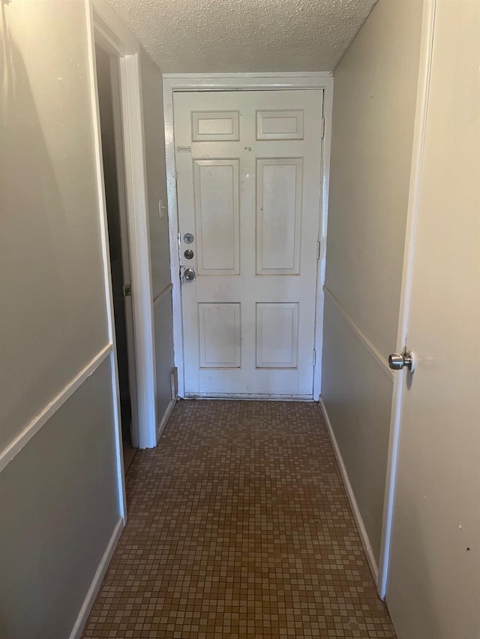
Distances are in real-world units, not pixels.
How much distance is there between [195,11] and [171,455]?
210 centimetres

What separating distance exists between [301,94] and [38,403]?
2.32 m

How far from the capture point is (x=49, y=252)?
46.1 inches

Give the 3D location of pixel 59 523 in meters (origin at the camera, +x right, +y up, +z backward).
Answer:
(-0.52, -0.59, -1.26)

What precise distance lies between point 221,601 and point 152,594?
250mm

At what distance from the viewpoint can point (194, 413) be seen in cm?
289

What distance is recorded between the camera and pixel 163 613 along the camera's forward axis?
4.89 feet

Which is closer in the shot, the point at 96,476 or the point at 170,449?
the point at 96,476

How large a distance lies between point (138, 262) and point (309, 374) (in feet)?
4.74

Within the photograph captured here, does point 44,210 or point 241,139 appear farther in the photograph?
point 241,139

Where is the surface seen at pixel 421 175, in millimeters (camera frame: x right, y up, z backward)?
(480, 382, -1155)

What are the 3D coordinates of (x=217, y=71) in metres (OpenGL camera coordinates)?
(-0.13, 1.44, -2.53)

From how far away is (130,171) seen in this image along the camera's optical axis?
215 cm

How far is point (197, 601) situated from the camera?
1.53 meters

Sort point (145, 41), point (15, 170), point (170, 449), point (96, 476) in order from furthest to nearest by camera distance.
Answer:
point (170, 449), point (145, 41), point (96, 476), point (15, 170)

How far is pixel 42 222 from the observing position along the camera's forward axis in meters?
1.13

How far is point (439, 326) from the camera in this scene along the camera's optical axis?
1.03 metres

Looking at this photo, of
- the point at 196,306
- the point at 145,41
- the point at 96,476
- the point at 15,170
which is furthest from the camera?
the point at 196,306

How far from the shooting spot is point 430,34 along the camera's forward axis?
3.57ft

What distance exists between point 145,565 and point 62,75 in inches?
67.6

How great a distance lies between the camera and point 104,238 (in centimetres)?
159

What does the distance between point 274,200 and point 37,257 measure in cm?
190

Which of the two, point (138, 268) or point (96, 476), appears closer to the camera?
point (96, 476)
